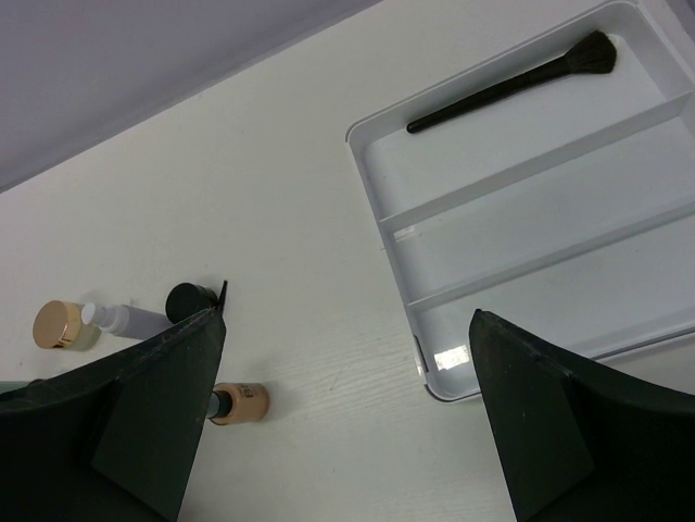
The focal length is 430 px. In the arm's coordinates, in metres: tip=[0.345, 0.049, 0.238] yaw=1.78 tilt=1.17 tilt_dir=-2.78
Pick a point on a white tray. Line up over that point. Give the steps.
White tray: pixel (539, 209)
Where the gripper would land: (445, 359)
Offset right in the picture ≈ 0.087 m
Offset up in the picture ≈ 0.122 m
Picture right, in the arm's axes = (cos(yaw), sin(yaw)) = (cos(1.78), sin(1.78)) = (-0.208, 0.978)
Picture up, in the arm's axes = (-sin(yaw), cos(yaw)) = (-0.978, -0.208)
Move = offset right · picture right + offset up · picture up = 0.087 · (-0.208, 0.978) + 0.122 · (-0.978, -0.208) = (-0.137, 0.060) m
New position = tip + move = (0.345, 0.049) + (-0.137, 0.060) = (0.208, 0.109) m
Length of the move = √((-0.137)² + 0.060²) = 0.150 m
Lined up already (within 0.02 m)? 0.150 ≥ 0.02, so no
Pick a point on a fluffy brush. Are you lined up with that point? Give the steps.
Fluffy brush: pixel (592, 57)
Where the gripper would land: (445, 359)
Offset right in the picture ≈ 0.146 m
Offset up in the picture ≈ 0.252 m
Picture right, in the arm's axes = (cos(yaw), sin(yaw)) = (cos(1.78), sin(1.78)) = (-0.208, 0.978)
Picture up, in the arm's axes = (-sin(yaw), cos(yaw)) = (-0.978, -0.208)
Move = offset right · picture right + offset up · picture up = 0.146 · (-0.208, 0.978) + 0.252 · (-0.978, -0.208) = (-0.277, 0.090) m
New position = tip + move = (0.345, 0.049) + (-0.277, 0.090) = (0.068, 0.139) m
Length of the move = √((-0.277)² + 0.090²) = 0.291 m
Lined up (within 0.02 m)? 0.291 ≥ 0.02, so no
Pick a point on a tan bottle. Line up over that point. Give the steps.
Tan bottle: pixel (250, 405)
Where the gripper would land: (445, 359)
Offset right in the picture ≈ -0.170 m
Offset up in the picture ≈ -0.039 m
Picture right, in the arm's axes = (cos(yaw), sin(yaw)) = (cos(1.78), sin(1.78)) = (-0.208, 0.978)
Picture up, in the arm's axes = (-sin(yaw), cos(yaw)) = (-0.978, -0.208)
Move = offset right · picture right + offset up · picture up = -0.170 · (-0.208, 0.978) + (-0.039) · (-0.978, -0.208) = (0.074, -0.158) m
New position = tip + move = (0.345, 0.049) + (0.074, -0.158) = (0.419, -0.109) m
Length of the move = √(0.074² + (-0.158)²) = 0.174 m
Lined up already (within 0.02 m)? 0.174 ≥ 0.02, so no
